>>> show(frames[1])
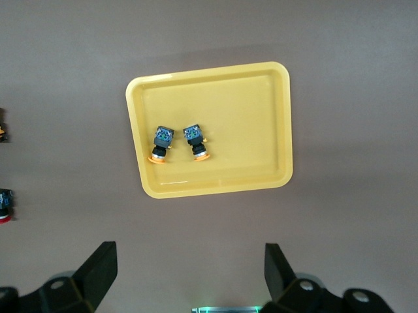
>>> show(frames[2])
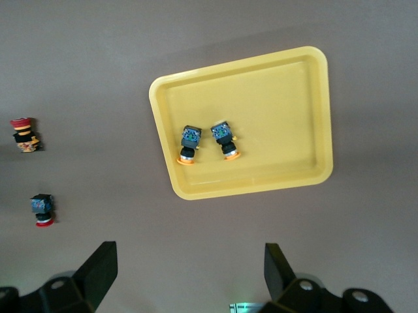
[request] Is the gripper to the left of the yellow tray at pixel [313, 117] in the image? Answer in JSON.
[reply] {"estimate": true}
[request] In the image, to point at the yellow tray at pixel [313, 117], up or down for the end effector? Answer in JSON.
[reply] {"estimate": "up"}
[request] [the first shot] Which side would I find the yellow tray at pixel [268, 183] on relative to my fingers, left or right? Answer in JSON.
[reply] {"estimate": "right"}
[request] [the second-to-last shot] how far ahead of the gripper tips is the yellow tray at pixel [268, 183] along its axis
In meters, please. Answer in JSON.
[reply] {"estimate_m": 0.391}
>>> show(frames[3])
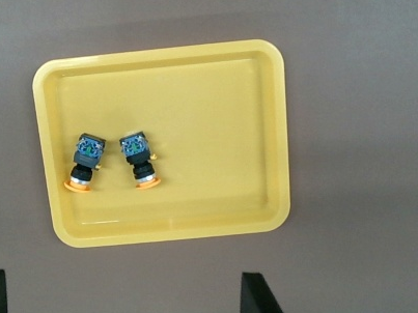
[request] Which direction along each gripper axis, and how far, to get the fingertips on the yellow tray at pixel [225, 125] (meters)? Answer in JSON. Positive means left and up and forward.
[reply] {"left_m": -0.113, "up_m": 0.029, "forward_m": 0.404}
